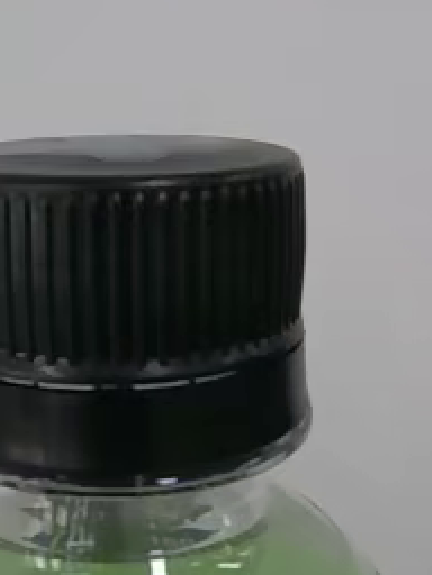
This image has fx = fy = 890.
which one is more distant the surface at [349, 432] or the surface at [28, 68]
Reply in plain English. Of the surface at [349, 432] and the surface at [28, 68], the one farther from the camera is the surface at [349, 432].
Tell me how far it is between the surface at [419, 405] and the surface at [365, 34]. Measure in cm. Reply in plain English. A straight line from the surface at [419, 405] to the surface at [365, 34] would be 11.8 cm long.
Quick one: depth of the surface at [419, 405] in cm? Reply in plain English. Along the camera's viewing axis, the surface at [419, 405] is 30.4 cm out.
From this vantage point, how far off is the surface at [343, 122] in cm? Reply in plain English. The estimated depth of the surface at [343, 122] from the camera is 28.6 cm.
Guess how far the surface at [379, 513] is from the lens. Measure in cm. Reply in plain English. The surface at [379, 513] sits 31.0 cm from the camera.
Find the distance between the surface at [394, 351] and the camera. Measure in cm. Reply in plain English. Relative to the camera, the surface at [394, 351] sits at a depth of 29.8 cm.
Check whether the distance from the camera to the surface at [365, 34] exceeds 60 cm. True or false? False.
